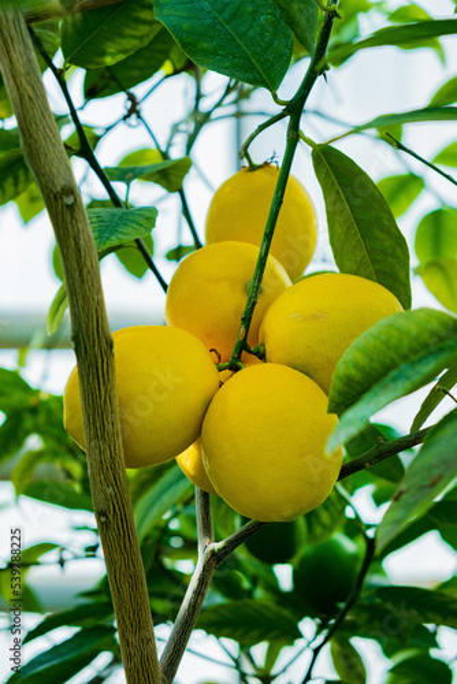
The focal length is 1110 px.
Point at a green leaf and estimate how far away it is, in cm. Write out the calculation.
Location: (361, 225)
Opposite edges: (320, 145), (404, 307)
Apparent span = sqrt((404 - 320)^2 + (307 - 145)^2) = 182 px
Actual span: about 9.3 cm
Distance = focal length * actual span / apparent span = 1110 * 9.3 / 182 = 56.7 cm
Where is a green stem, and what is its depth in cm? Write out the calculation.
Location: (282, 178)
Opposite edges: (233, 361), (329, 11)
Apparent span = sqrt((329 - 233)^2 + (361 - 11)^2) = 363 px
Actual span: about 17.1 cm
Distance = focal length * actual span / apparent span = 1110 * 17.1 / 363 = 52.3 cm
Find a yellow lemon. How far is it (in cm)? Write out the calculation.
Location: (153, 393)
Opposite edges: (84, 448), (196, 338)
Apparent span = sqrt((196 - 84)^2 + (448 - 338)^2) = 157 px
Actual span: about 7.1 cm
Distance = focal length * actual span / apparent span = 1110 * 7.1 / 157 = 50.2 cm
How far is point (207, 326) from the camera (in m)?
0.56
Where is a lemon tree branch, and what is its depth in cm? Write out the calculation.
Location: (89, 155)
Opposite edges: (29, 29), (163, 289)
Apparent span = sqrt((163 - 29)^2 + (289 - 29)^2) = 292 px
Actual span: about 16.7 cm
Distance = focal length * actual span / apparent span = 1110 * 16.7 / 292 = 63.5 cm
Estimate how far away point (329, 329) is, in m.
0.51
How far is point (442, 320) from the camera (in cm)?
44.3
